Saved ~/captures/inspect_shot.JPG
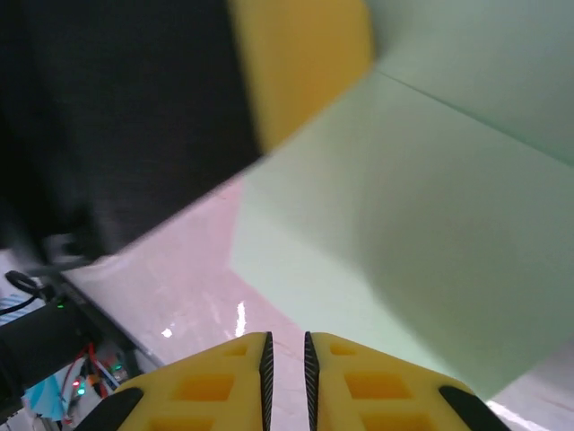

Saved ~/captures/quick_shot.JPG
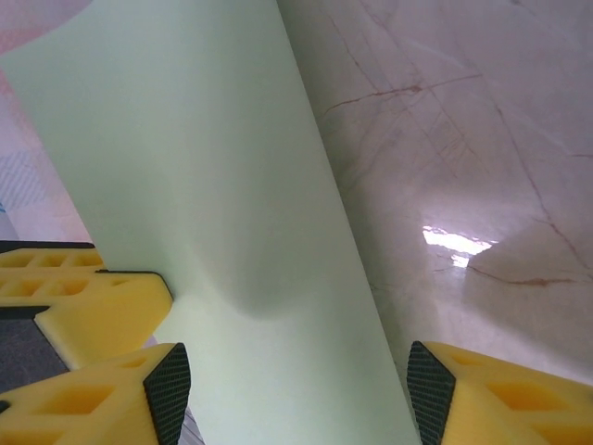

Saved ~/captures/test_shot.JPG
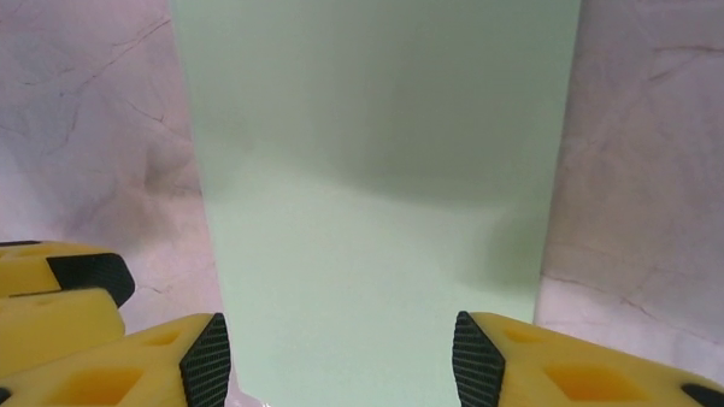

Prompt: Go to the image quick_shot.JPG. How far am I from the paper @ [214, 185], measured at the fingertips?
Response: 5.1 centimeters

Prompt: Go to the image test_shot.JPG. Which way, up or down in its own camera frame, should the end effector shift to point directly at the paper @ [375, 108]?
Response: up

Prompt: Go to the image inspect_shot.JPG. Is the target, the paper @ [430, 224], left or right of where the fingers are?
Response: right

